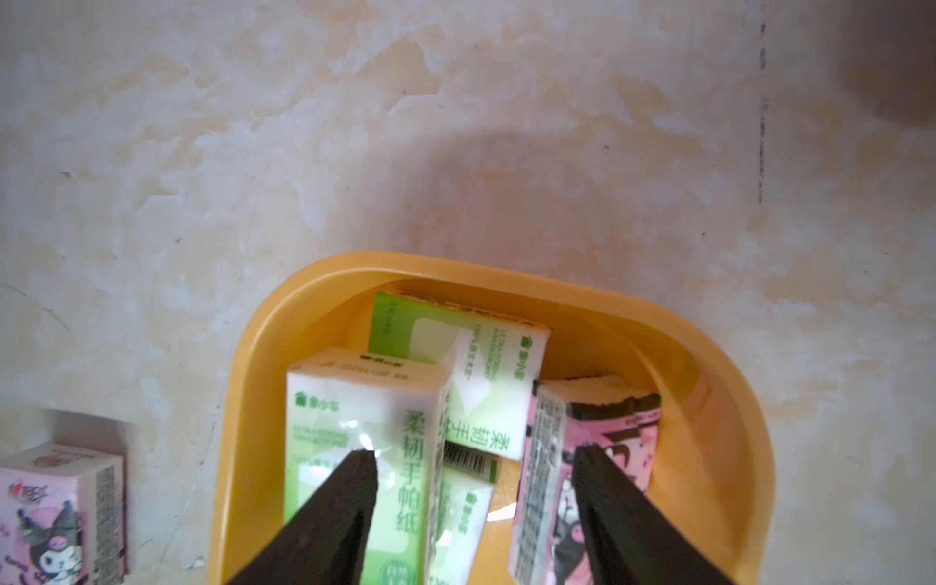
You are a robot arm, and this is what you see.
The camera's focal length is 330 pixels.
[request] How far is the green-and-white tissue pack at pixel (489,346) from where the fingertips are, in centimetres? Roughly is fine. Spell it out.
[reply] Five centimetres
